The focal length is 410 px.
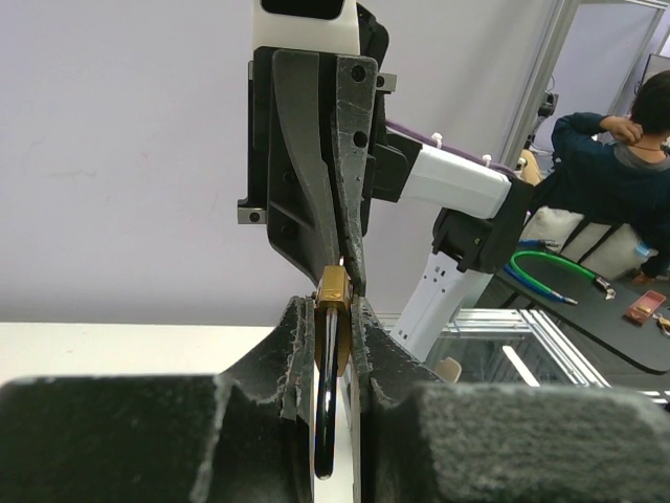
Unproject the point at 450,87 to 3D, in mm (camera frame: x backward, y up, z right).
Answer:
(-704, 290, 199)

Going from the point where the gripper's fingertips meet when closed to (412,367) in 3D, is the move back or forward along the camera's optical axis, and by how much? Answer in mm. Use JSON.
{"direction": "back", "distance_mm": 68}

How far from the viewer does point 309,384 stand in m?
0.094

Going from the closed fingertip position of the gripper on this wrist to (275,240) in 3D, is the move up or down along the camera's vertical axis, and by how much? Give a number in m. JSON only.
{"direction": "up", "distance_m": 0.026}

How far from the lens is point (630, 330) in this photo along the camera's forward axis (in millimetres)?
1063

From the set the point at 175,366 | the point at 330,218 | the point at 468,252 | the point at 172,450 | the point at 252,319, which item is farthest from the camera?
the point at 252,319

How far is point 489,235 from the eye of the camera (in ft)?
1.597

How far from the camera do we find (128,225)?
74.5 cm

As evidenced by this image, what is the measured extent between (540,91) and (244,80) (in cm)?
51.7

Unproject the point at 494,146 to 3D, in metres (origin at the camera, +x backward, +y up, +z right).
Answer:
(-0.777, 0.208, 0.302)

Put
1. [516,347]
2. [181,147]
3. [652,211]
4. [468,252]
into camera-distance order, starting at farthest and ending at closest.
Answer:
[652,211] > [516,347] > [181,147] > [468,252]

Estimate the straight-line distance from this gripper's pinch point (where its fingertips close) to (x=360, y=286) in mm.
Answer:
25

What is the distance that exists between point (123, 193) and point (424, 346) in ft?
1.858

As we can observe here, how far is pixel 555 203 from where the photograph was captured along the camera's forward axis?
1.665 m

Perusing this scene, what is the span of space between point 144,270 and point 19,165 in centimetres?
26.6

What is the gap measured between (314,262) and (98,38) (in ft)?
1.984

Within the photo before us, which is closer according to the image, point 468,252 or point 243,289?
point 468,252

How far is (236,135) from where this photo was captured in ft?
2.268

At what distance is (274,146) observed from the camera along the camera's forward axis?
0.697 feet

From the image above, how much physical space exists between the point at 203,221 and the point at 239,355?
26.1cm

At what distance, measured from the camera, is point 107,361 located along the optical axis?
718 mm

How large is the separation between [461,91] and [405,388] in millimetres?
741

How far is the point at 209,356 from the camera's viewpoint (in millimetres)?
764

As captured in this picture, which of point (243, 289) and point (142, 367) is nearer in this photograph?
point (142, 367)

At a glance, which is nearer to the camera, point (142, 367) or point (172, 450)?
point (172, 450)

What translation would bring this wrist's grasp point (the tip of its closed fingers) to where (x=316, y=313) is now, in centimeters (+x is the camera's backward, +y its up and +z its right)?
(2.3, 0.0, -0.6)

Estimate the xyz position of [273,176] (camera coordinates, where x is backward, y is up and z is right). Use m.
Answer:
(-0.217, 0.042, -0.033)
